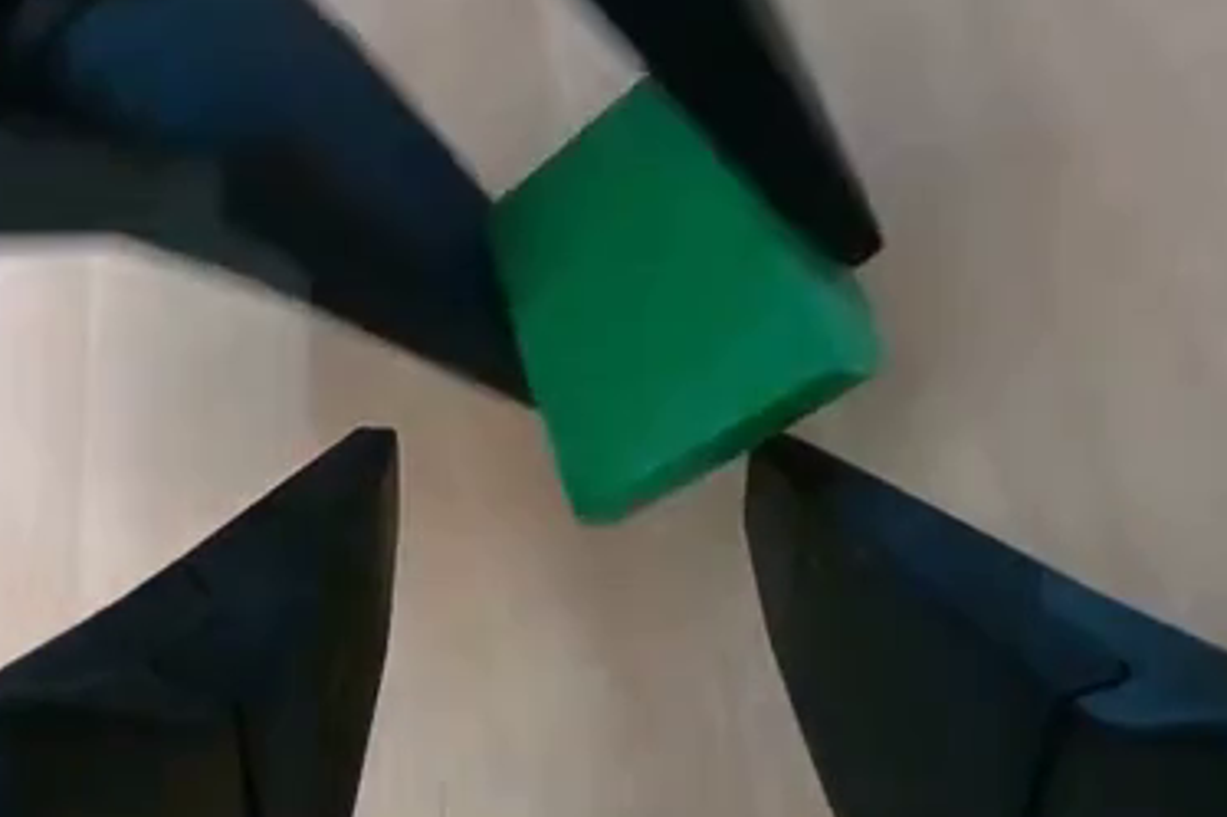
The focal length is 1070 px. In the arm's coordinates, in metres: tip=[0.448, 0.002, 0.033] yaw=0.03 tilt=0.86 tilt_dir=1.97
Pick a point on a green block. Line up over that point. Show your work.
Green block: pixel (697, 329)
Going straight down, the gripper lands at: (670, 558)
Offset right in the image ≈ 0.015 m
Offset up in the image ≈ 0.010 m
Image right, in the arm's axes = (cos(yaw), sin(yaw)) = (cos(0.03), sin(0.03)) = (1.000, 0.030)
Image up, in the arm's axes = (-sin(yaw), cos(yaw)) = (-0.030, 1.000)
Move = offset right × image right + offset up × image up = 0.015 × (1.000, 0.030) + 0.010 × (-0.030, 1.000) = (0.015, 0.010) m
Goal = tip + move = (0.448, 0.002) + (0.015, 0.010) = (0.463, 0.012) m
Length of the move = √(0.015² + 0.010²) = 0.018 m
Lined up already (within 0.02 m)? 0.018 < 0.02, so yes
